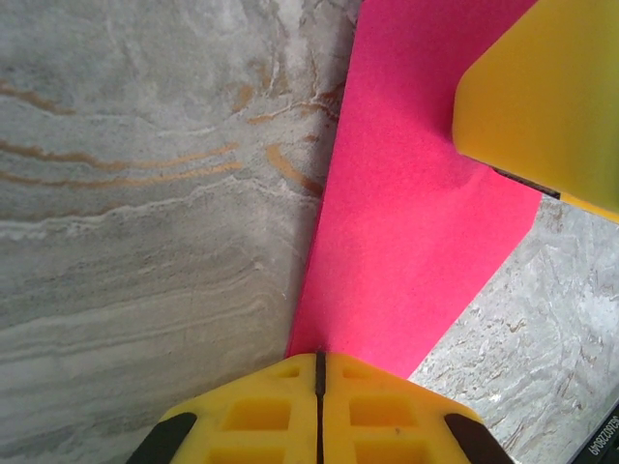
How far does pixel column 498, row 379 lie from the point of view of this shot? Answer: Approximately 15.7 cm.
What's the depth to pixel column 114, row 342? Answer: About 6.6 cm.
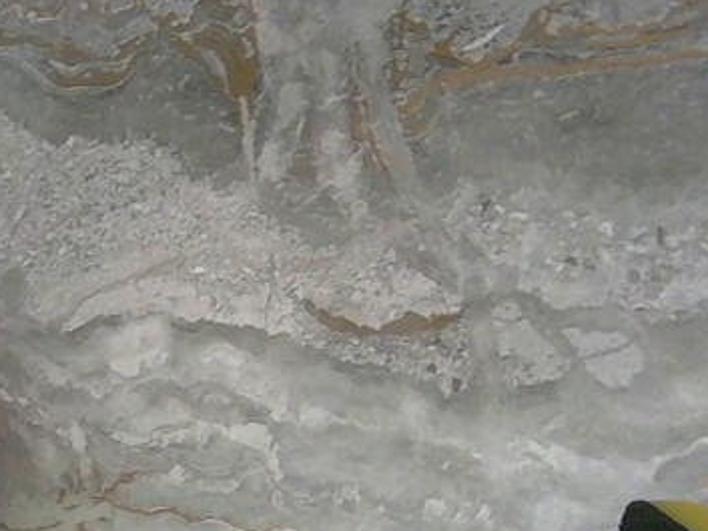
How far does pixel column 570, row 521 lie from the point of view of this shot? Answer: Approximately 18.2 cm.
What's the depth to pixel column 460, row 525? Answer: About 19.1 cm.
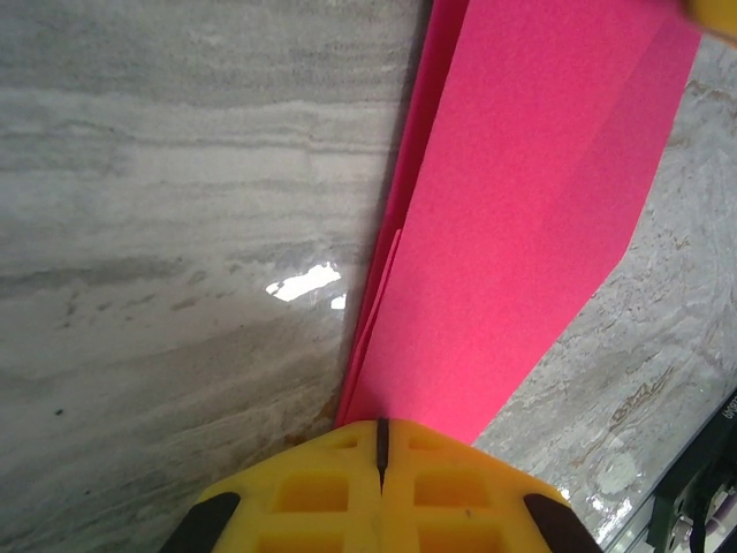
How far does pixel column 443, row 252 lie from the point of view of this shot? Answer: Approximately 8.7 cm.
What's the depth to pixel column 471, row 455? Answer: About 7.3 cm.
